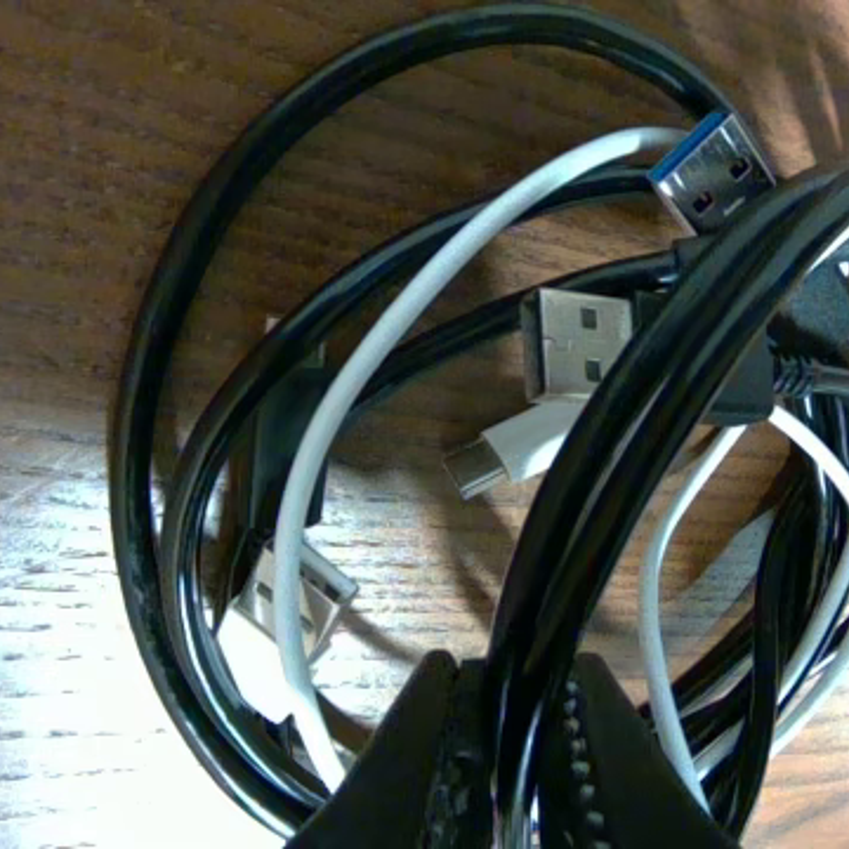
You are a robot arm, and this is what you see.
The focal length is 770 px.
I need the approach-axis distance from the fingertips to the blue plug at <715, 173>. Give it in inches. 1.6 in.
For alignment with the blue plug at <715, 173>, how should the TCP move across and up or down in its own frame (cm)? The gripper should go 2.9 cm to the right and 5.7 cm up.
